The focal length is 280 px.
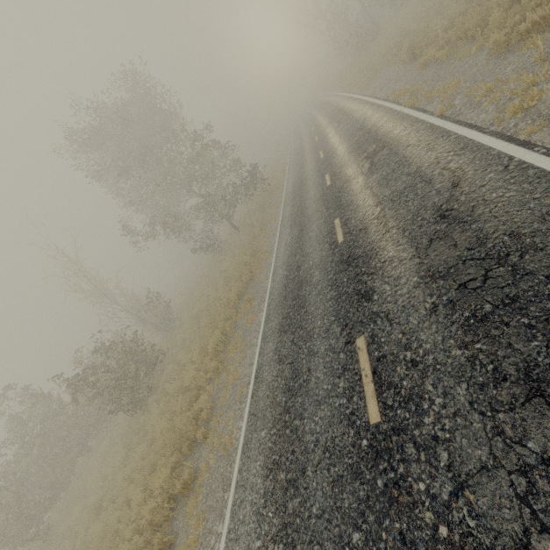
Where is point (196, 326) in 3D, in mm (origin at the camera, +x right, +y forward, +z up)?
(-4636, 16432, -3033)

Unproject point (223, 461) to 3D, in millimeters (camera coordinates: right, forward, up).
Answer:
(-1238, 6681, -4463)

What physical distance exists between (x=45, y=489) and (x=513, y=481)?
83.2 ft

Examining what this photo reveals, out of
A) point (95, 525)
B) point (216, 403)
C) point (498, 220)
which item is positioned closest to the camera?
point (498, 220)

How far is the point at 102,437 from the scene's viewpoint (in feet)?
64.2

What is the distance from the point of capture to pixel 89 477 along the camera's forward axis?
52.3 feet

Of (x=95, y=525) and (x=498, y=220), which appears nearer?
(x=498, y=220)

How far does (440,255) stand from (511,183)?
1.51 metres

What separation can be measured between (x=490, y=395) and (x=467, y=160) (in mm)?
4745

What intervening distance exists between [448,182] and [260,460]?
21.6 ft

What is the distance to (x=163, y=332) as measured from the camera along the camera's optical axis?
24445 millimetres

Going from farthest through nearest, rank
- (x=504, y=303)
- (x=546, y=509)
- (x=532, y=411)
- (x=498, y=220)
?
(x=498, y=220) → (x=504, y=303) → (x=532, y=411) → (x=546, y=509)

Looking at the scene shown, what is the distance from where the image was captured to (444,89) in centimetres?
893

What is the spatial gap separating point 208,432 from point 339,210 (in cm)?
793

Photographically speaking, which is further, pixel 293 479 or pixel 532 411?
pixel 293 479

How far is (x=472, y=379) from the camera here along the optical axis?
10.4 ft

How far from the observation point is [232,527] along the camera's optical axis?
493 cm

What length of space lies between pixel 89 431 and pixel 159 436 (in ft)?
40.9

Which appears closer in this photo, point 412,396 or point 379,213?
point 412,396

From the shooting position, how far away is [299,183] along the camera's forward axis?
16.9m

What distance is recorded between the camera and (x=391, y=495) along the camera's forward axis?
3128 millimetres

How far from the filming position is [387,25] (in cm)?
2614
